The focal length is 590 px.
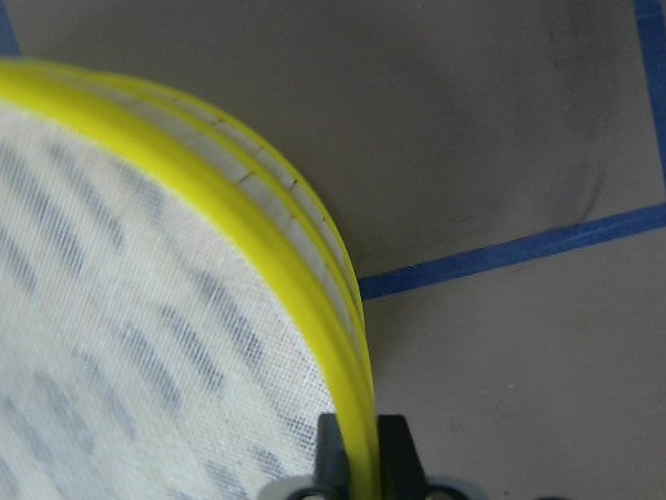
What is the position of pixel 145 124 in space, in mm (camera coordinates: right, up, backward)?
(-34, 23, -108)

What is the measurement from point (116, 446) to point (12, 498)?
38mm

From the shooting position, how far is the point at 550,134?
0.23m

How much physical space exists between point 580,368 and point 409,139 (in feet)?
0.40

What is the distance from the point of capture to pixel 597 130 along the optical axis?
22.9 centimetres

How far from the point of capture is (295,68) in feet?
0.74

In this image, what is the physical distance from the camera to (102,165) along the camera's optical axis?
0.460 ft

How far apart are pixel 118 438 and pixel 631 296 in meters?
0.20

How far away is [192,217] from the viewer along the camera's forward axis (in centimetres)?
14.0

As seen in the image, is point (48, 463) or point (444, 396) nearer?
point (48, 463)

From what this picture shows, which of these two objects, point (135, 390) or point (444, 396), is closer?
point (135, 390)

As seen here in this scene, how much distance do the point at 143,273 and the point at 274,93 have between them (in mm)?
107

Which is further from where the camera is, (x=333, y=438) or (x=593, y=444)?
(x=593, y=444)

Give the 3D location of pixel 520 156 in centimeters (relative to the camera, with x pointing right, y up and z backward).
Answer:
(7.3, 3.7, -23.2)

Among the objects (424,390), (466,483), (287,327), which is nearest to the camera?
(466,483)

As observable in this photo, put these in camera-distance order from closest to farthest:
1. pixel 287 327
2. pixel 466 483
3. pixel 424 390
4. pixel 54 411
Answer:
1. pixel 466 483
2. pixel 287 327
3. pixel 54 411
4. pixel 424 390

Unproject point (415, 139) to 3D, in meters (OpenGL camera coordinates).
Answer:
(0.032, 0.043, -0.232)

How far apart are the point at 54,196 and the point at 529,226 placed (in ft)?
0.57

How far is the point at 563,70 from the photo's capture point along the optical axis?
22.3 centimetres

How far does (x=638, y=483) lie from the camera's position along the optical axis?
266 millimetres

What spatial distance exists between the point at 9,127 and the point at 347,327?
9.2 centimetres

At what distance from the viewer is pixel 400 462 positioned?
133 mm

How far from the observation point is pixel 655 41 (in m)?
0.22
